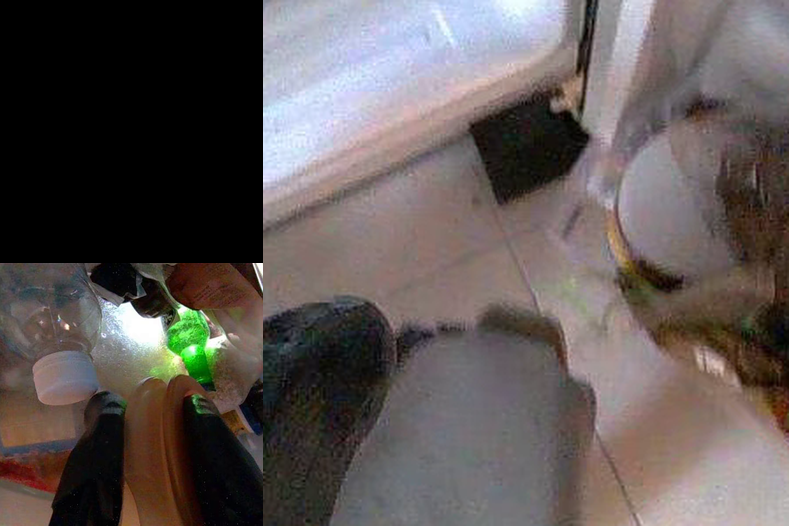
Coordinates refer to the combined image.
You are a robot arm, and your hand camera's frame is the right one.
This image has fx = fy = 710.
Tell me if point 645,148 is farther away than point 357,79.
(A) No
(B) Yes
(A) No

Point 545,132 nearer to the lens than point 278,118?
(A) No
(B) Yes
(A) No

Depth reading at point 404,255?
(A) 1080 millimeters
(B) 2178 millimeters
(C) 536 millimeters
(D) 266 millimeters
(C) 536 millimeters

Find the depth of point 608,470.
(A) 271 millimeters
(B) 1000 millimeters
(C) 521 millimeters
(C) 521 millimeters

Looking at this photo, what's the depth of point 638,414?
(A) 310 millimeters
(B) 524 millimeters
(B) 524 millimeters

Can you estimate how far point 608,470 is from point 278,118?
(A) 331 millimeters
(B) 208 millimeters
(A) 331 millimeters

